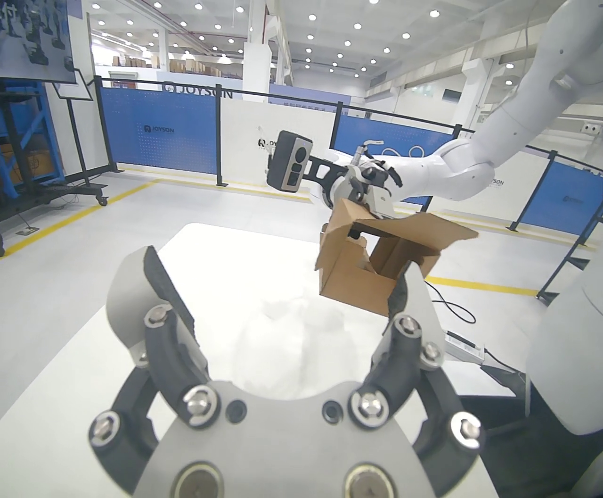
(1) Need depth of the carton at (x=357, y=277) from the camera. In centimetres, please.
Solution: 20.2 cm
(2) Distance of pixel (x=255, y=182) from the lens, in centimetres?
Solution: 314.8 cm
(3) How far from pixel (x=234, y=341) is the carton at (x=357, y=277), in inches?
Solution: 10.2 in
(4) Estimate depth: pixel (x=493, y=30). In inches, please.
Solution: 132.9 in
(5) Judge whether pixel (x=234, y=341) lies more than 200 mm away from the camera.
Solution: Yes
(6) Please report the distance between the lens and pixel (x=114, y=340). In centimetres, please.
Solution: 33.2 cm
